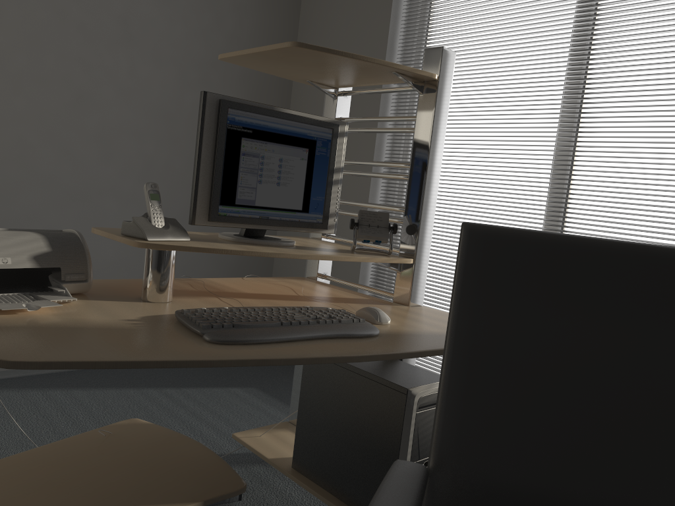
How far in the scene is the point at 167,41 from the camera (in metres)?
3.16

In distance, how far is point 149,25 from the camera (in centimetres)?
308

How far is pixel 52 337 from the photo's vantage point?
3.68 feet

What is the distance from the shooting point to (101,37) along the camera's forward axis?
2928 mm

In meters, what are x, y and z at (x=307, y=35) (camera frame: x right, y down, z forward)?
(-0.19, -1.36, 3.66)

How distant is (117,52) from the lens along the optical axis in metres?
2.99

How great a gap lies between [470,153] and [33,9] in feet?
7.08

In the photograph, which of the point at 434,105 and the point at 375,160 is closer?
the point at 434,105

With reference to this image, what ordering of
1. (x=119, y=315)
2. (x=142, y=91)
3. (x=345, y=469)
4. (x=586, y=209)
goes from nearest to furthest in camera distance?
(x=119, y=315) < (x=345, y=469) < (x=586, y=209) < (x=142, y=91)

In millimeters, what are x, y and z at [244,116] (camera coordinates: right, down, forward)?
(-270, -394, 1692)

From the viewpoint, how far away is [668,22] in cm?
223

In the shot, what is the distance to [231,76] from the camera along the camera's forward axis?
3.45m

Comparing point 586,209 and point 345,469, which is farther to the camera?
point 586,209

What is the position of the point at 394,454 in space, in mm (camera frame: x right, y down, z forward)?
(160, 566, 1639)

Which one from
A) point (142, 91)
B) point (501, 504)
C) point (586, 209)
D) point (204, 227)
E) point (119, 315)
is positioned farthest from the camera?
point (204, 227)

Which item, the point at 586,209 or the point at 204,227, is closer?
the point at 586,209

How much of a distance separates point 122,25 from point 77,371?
5.91 feet

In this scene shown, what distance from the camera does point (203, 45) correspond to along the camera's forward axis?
3302 mm

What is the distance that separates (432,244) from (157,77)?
5.68ft

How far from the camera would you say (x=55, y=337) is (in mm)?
1125

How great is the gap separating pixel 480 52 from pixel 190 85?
1.59m

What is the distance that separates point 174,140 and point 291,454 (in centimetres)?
195

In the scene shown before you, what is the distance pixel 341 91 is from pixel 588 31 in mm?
1115
